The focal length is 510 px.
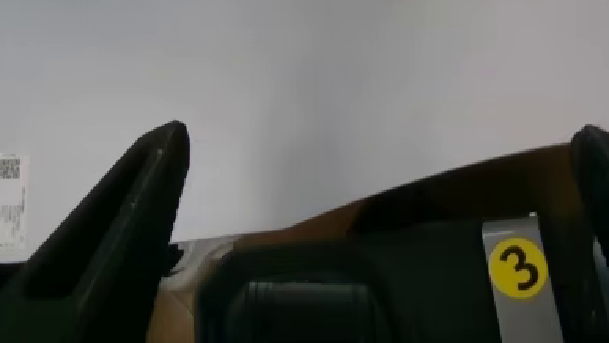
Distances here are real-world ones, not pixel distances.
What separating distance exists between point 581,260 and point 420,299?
0.148m

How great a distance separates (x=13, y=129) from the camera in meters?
0.429

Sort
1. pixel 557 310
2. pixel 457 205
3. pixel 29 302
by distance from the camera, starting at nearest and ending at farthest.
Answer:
pixel 29 302 < pixel 557 310 < pixel 457 205

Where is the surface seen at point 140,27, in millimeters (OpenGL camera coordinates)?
(-143, 126, -451)

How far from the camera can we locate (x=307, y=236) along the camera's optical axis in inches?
16.83

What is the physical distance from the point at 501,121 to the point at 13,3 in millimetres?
442

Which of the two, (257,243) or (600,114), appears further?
(600,114)

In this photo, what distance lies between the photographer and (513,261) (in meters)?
0.400

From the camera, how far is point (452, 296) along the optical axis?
0.397 metres

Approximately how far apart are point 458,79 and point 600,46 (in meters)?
0.150

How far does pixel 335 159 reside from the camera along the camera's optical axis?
1.439ft

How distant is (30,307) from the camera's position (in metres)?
0.076

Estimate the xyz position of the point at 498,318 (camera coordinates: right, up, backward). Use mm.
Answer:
(152, -115, -391)

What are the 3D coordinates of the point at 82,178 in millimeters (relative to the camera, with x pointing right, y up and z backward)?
(-180, -6, -425)

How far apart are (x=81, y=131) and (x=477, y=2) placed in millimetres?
375

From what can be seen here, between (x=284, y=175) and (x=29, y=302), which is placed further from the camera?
(x=284, y=175)

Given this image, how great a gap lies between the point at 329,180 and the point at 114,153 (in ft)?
0.591

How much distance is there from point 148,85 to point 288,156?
0.135m

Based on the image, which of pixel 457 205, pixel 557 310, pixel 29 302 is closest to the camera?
pixel 29 302

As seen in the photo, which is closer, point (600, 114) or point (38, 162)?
point (38, 162)

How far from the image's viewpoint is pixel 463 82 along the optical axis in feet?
1.497

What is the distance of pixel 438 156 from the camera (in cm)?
44.3

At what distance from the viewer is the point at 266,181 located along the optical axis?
0.433 meters
